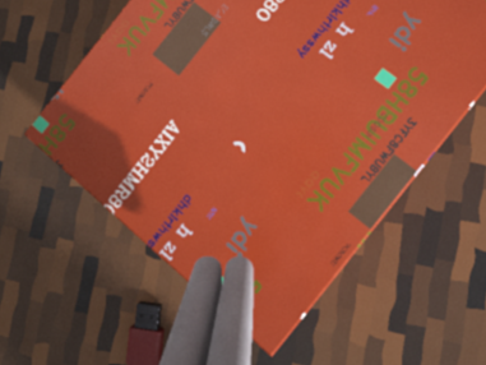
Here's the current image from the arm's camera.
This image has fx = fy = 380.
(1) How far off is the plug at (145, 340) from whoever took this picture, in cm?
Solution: 20.6
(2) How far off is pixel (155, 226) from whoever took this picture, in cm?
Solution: 13.3
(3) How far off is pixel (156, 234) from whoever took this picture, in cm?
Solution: 13.3
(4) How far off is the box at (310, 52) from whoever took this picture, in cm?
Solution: 12.2
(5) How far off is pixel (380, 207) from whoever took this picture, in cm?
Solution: 11.9
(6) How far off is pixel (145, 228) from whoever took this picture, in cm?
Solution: 13.4
